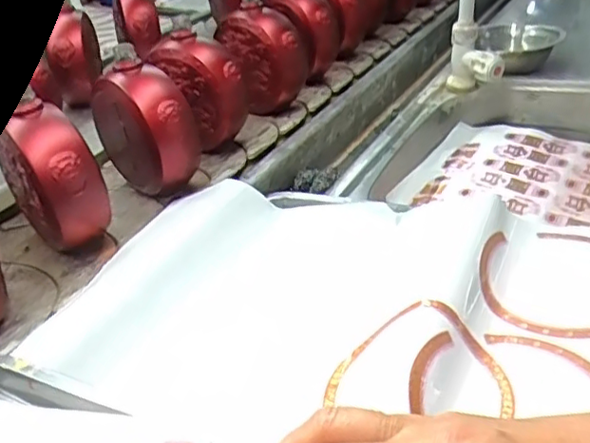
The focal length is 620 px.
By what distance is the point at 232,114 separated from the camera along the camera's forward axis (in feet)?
2.52

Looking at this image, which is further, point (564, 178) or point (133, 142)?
point (564, 178)

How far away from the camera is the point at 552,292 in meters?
0.52

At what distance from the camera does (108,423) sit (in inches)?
14.60

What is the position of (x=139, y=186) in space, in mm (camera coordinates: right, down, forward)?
(-179, -40, 714)

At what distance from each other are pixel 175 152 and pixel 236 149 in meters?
0.15

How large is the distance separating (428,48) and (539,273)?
679 mm

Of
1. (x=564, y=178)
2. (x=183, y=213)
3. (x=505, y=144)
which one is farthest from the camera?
(x=505, y=144)

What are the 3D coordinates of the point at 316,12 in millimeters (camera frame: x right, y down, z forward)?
(33, -311, 927)

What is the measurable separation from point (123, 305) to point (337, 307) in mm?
197

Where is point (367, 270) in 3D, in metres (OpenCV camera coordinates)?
(0.069, 0.047, 0.593)

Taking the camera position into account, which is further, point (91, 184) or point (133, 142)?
point (133, 142)

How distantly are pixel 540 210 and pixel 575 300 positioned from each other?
0.25 metres

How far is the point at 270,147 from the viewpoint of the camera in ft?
2.56

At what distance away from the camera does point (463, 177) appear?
821 mm

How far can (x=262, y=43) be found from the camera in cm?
83.6

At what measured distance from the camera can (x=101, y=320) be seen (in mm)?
539

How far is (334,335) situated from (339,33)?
59.7 cm

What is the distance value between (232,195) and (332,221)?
11.6 cm

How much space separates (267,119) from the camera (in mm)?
853

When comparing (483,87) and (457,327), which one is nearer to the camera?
(457,327)

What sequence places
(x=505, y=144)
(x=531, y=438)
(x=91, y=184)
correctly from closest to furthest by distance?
(x=531, y=438)
(x=91, y=184)
(x=505, y=144)

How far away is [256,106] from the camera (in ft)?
2.87
